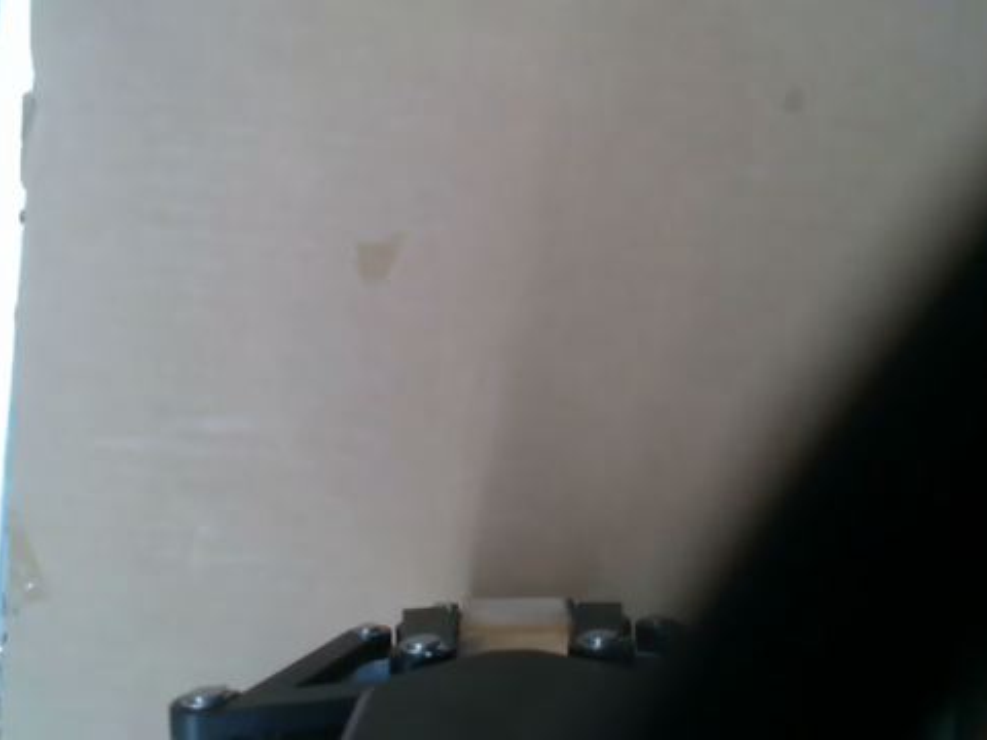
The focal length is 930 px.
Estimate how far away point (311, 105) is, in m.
0.28
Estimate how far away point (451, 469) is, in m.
0.28
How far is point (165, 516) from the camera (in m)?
0.28
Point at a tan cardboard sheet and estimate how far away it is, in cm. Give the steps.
Pixel: (473, 255)
Opposite edges: (17, 370), (848, 370)
Size in pixels = 848 − 17 = 831 px
True size ≈ 24.9 cm
Distance = focal length × true size ÷ size in pixels = 930 × 24.9 ÷ 831 = 27.9 cm
